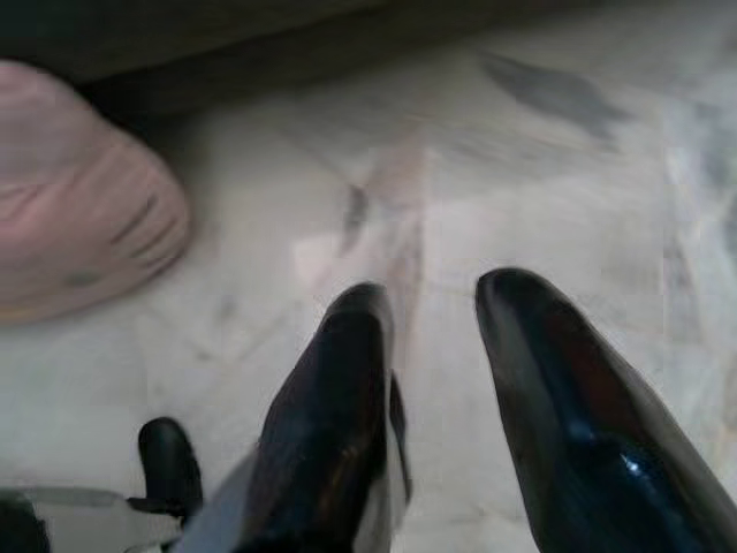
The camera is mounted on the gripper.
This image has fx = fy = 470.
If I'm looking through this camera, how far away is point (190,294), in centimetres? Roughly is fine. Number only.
66
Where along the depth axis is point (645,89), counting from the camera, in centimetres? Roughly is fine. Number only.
72
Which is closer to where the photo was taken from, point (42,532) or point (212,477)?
point (42,532)
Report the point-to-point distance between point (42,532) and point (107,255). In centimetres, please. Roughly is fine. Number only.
28
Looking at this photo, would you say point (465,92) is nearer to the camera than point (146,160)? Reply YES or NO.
NO
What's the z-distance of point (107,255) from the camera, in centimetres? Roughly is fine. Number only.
52
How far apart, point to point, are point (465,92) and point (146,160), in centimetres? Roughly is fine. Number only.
51
